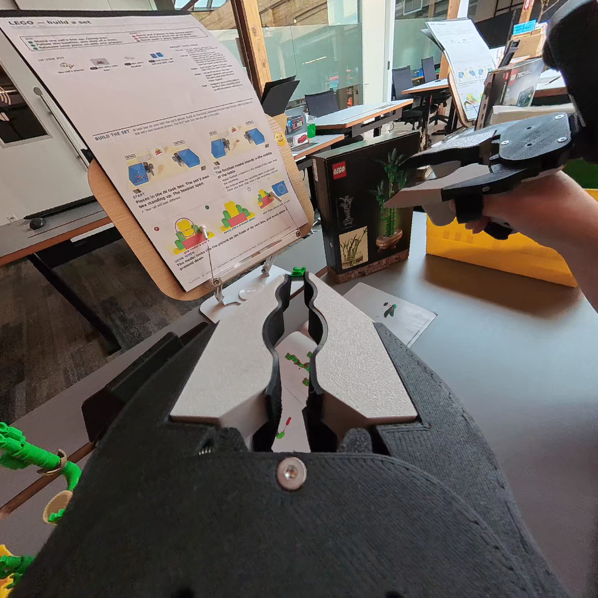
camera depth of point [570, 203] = 9 inches.
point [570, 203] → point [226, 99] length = 19 inches.
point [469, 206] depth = 10 inches.
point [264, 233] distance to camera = 19 inches.
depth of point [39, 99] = 112 inches.
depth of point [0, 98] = 106 inches.
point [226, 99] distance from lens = 16 inches.
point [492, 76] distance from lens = 34 inches.
